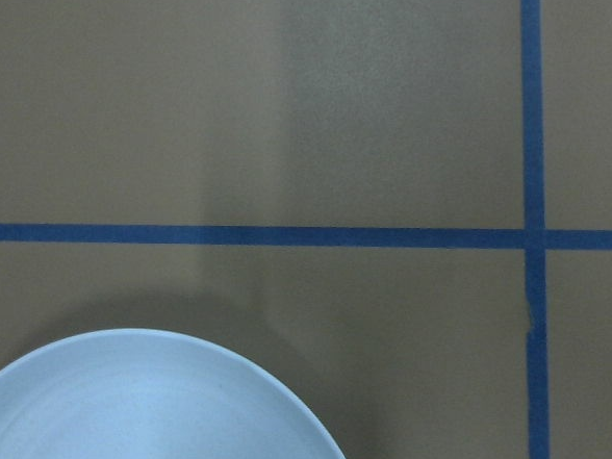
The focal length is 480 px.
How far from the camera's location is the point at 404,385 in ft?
0.789

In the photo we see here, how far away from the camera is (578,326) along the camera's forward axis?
235mm

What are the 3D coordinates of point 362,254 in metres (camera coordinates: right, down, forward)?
(0.029, 0.013, 0.248)

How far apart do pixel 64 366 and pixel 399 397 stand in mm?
167

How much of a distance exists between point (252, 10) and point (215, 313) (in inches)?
6.55

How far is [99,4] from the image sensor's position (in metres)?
0.276

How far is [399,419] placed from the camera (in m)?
0.239

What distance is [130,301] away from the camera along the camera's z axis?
0.847ft

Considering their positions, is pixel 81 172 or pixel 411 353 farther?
pixel 81 172

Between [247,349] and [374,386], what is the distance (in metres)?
0.068

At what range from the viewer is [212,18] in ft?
0.881

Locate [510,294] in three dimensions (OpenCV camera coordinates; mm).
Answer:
(103, 32, 240)

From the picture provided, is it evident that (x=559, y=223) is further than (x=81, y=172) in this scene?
No

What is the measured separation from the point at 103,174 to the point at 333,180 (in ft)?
0.413

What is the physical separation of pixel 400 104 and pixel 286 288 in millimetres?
114

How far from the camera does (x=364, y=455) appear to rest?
9.43 inches

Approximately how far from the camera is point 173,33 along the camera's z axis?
0.270 m

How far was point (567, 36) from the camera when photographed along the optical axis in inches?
9.81

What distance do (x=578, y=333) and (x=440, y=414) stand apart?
0.079 m

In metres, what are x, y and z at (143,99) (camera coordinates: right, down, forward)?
(-0.090, -0.072, 0.268)

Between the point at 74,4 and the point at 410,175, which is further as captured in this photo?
the point at 74,4
